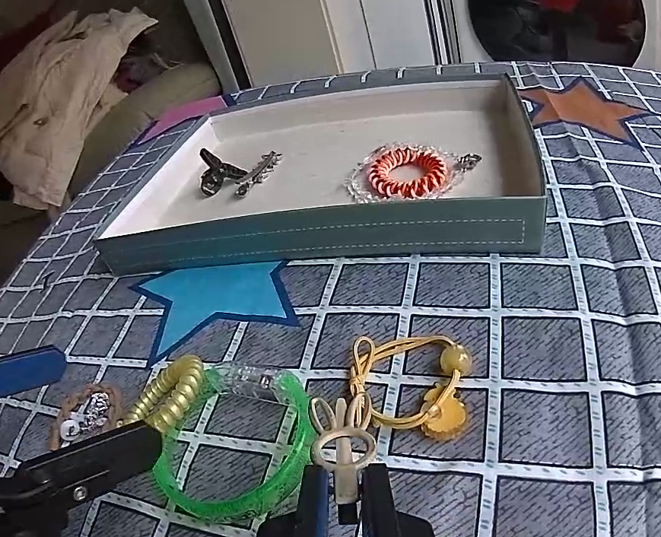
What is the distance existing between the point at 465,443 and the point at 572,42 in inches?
51.75

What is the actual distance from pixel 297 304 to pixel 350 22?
46.57 inches

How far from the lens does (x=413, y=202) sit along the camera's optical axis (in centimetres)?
23.3

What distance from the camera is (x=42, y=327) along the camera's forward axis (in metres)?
0.309

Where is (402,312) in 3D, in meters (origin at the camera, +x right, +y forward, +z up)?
(0.035, 0.225, -0.021)

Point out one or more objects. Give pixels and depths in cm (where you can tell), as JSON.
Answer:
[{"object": "cream bow-shaped clip", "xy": [342, 441]}, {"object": "teal tray", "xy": [323, 239], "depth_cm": 26.4}, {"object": "green bangle", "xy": [234, 506]}, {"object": "yellow cord hair tie", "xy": [430, 399]}]

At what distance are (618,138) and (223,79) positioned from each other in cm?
116.1

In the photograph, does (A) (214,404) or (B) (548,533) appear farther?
(A) (214,404)

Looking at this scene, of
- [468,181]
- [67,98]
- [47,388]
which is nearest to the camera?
[47,388]

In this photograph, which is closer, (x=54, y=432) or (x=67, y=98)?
(x=54, y=432)

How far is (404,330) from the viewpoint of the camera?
21.8cm

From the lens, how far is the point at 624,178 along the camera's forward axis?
0.277m

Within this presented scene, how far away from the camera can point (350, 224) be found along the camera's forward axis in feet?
0.828

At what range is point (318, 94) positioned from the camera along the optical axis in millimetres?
423

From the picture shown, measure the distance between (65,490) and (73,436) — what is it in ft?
0.402

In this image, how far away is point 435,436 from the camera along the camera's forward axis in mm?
169

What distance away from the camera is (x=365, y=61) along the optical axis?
4.284 ft

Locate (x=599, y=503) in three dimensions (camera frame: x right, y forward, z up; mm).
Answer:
(97, 131, -79)
